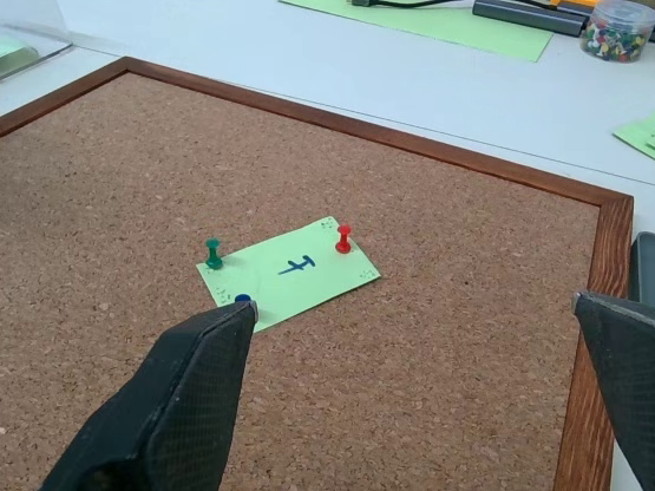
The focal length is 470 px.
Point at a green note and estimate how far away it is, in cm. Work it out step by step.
Position in the image: (292, 270)
Edge pixels: (216, 303), (355, 242)
Size in the image = √((355 − 216)² + (303 − 242)²) = 152 px
Actual size ≈ 7.4 cm
Depth = focal length × actual size ÷ size in the image = 470 × 7.4 ÷ 152 = 22.9 cm
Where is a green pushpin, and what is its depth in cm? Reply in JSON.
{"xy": [214, 261], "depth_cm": 22.1}
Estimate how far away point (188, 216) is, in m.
0.246
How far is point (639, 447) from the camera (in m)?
0.078
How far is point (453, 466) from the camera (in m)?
0.163
